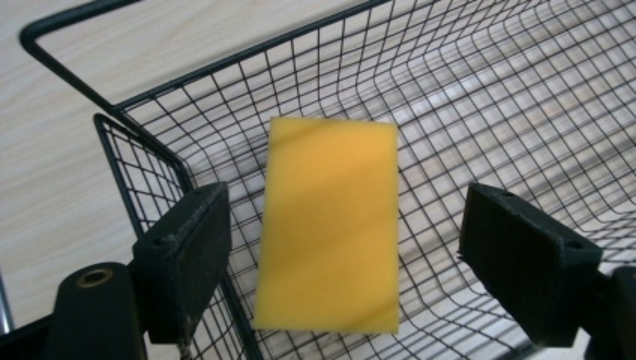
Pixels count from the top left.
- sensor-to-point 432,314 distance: 18.7 cm.
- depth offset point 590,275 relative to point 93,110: -15.1 cm.
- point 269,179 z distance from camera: 16.8 cm.
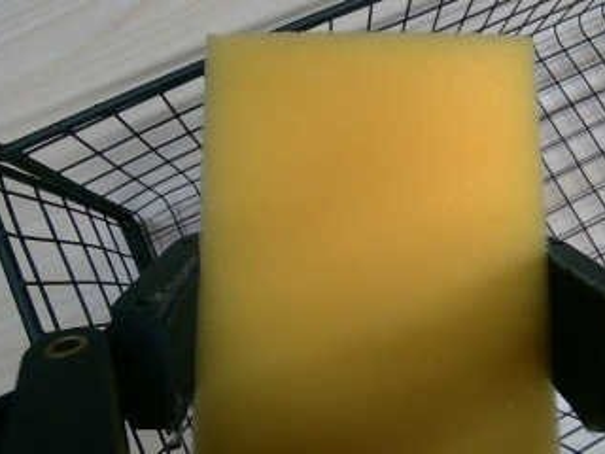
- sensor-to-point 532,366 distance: 7.5 cm.
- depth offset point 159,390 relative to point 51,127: -4.0 cm.
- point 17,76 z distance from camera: 20.0 cm.
